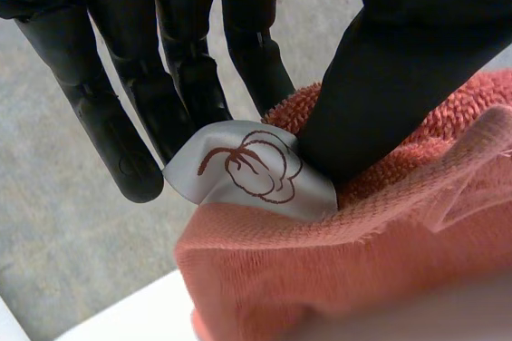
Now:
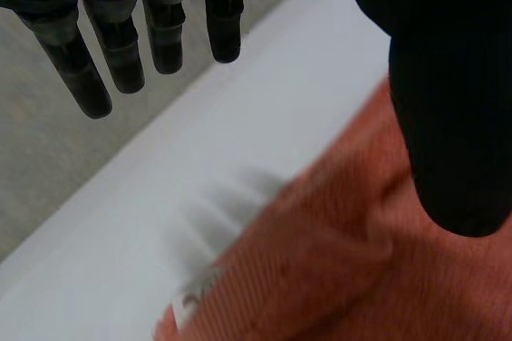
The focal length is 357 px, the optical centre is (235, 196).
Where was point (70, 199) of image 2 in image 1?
[152, 284]
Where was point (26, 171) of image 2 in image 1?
[123, 247]
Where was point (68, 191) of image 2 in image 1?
[153, 276]
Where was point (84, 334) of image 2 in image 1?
out of view
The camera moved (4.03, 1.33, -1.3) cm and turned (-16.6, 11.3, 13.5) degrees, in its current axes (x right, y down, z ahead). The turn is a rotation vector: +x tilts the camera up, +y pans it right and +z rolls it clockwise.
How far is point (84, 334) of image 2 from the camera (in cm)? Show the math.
Same point in image 1: out of view, so can't triangulate
Depth: about 26.5 cm
